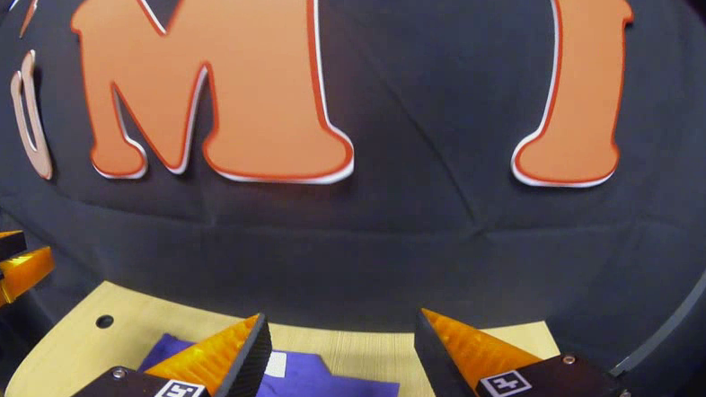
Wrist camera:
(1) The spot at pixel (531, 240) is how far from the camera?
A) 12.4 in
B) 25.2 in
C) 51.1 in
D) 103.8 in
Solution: A
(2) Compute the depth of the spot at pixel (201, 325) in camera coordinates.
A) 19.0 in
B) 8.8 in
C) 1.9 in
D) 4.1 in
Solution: A
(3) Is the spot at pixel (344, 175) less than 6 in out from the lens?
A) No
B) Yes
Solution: A
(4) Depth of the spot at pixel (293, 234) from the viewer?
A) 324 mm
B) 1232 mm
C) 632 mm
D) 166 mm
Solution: A
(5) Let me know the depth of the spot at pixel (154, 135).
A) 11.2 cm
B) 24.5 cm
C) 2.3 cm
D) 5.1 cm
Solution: B
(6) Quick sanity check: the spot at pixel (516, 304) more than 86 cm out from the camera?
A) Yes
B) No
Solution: B
